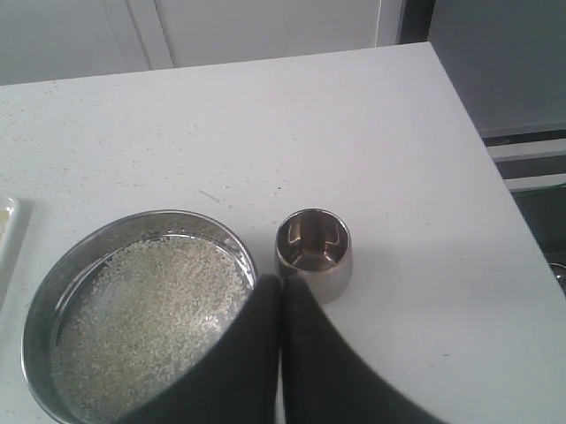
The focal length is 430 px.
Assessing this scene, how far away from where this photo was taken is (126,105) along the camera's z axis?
0.65m

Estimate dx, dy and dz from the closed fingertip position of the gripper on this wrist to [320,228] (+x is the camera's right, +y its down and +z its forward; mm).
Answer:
(38, 3, 298)

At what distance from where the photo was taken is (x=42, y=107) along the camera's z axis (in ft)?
2.18

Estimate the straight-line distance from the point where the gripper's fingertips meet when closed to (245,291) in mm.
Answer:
329

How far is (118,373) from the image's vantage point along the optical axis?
1.310ft

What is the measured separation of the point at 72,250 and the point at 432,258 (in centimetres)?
36.0

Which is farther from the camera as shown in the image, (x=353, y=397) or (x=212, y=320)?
(x=212, y=320)

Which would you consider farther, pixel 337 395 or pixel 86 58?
pixel 86 58

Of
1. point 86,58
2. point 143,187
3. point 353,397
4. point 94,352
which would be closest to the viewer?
point 353,397

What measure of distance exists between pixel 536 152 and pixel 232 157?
0.99 meters

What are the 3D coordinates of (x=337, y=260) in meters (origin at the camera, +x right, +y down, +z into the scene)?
(0.054, 0.067, 0.427)

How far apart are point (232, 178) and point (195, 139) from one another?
93 millimetres

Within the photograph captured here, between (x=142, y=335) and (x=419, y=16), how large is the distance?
0.69m

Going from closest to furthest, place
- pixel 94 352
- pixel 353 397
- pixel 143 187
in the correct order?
pixel 353 397 → pixel 94 352 → pixel 143 187

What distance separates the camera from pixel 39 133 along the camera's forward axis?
0.63 metres

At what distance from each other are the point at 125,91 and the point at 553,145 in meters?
1.10

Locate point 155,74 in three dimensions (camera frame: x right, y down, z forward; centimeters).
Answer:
(-20.1, -18.6, 69.4)

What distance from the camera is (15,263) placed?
0.48 m

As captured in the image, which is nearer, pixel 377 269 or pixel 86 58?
pixel 377 269

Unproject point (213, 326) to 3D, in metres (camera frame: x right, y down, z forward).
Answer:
(-0.066, 0.129, 0.420)

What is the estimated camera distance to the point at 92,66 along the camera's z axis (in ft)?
2.67

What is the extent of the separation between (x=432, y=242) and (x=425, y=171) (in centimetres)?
10.0

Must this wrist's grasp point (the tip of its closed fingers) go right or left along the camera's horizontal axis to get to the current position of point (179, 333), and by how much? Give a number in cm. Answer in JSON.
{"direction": "left", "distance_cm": 9.8}

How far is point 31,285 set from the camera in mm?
466

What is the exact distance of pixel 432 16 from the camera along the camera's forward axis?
32.93 inches

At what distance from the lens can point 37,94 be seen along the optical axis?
0.69m

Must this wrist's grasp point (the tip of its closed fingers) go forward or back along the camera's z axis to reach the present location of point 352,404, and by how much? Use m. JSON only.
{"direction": "back", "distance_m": 0.057}
